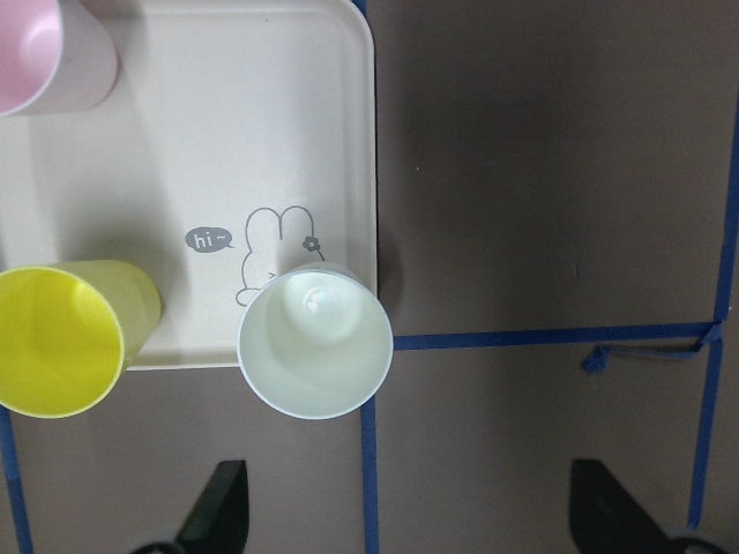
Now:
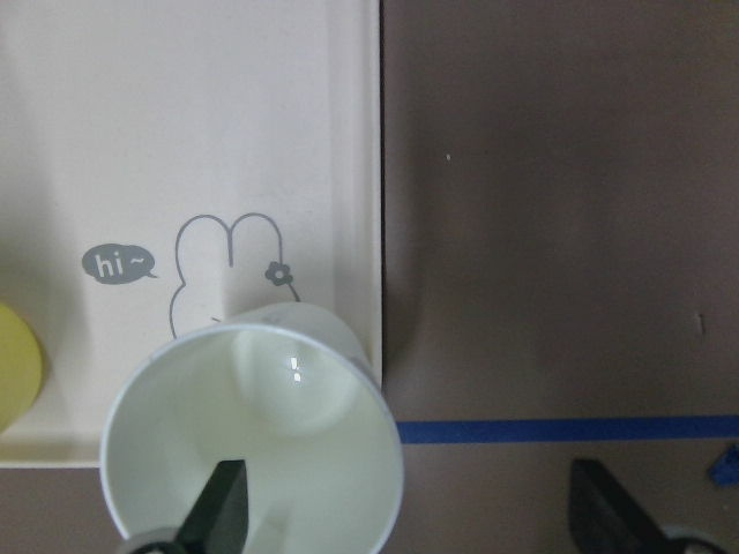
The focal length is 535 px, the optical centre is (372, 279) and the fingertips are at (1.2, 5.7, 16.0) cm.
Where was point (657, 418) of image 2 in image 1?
[550, 330]
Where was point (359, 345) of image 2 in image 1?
[364, 286]
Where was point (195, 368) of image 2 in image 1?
[268, 302]
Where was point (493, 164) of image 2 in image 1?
[446, 173]
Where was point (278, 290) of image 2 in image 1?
[311, 254]
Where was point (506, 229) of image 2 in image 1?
[455, 214]
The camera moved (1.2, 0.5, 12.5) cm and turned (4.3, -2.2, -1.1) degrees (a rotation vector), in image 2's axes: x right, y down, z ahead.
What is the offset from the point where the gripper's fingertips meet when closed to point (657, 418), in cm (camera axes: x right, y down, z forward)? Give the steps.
In image 1: (550, 330)
Lens distortion: small
Without the rotation = (550, 330) rotated by (-4.3, 2.2, 1.1) degrees = (574, 376)
Disparity in x = 574 − 657 = -83 px
Pixels from centre = 574 − 372 = 202 px
Depth = (focal length × move right − pixels from centre × move ahead) / disparity = (535 × 1.2 − 202 × 12.5) / (-83) = (642 − 2525) / (-83) = -1883 / (-83) = 22.7 cm
Right of the camera = (x − centre x) × depth / focal length = (657 − 372) × 22.7 / 535 = 12.1 cm
Down from the camera = (y − centre y) × depth / focal length = (418 − 279) × 22.7 / 535 = 5.9 cm
From the fingertips = (right, down, depth) − fingertips = (12.1, 5.9, 22.7) − (1.2, 5.7, 16.0) = (10.9, 0.2, 6.7) cm
Would the fingertips close on that exact spot? no
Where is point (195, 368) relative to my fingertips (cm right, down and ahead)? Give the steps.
In image 1: (268, 302)
Lens distortion: small
Without the rotation = (268, 302) rotated by (-4.3, 2.2, 1.1) degrees = (288, 340)
Disparity in x = 288 − 195 = 93 px
Pixels from centre = 288 − 372 = -84 px
Depth = (focal length × move right − pixels from centre × move ahead) / disparity = (535 × 1.2 − (-84) × 12.5) / 93 = (642 − (-1050)) / 93 = 1692 / 93 = 18.2 cm
Right of the camera = (x − centre x) × depth / focal length = (195 − 372) × 18.2 / 535 = -6.0 cm
Down from the camera = (y − centre y) × depth / focal length = (368 − 279) × 18.2 / 535 = 3.0 cm
From the fingertips = (right, down, depth) − fingertips = (-6.0, 3.0, 18.2) − (1.2, 5.7, 16.0) = (-7.2, -2.7, 2.2) cm
Would the fingertips close on that exact spot? no
